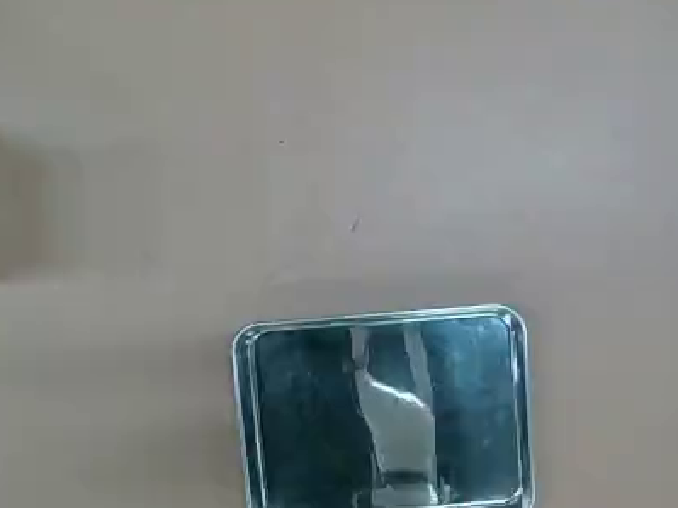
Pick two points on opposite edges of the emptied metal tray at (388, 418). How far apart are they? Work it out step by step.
True span ≈ 26.3 cm
Edge pixels: (242, 433), (526, 411)
Span in pixels = sqrt((526 - 242)^2 + (433 - 411)^2) = 285 px
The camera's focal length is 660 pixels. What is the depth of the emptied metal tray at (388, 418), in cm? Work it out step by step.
Depth = focal length * true span / span in pixels = 660 * 26.3 / 285 = 60.9 cm
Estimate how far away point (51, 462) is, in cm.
61.2
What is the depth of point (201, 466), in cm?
61.5
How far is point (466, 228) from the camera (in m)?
0.601
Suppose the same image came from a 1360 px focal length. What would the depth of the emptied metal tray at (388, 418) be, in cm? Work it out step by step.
Depth = focal length * true span / span in pixels = 1360 * 26.3 / 285 = 125.5 cm
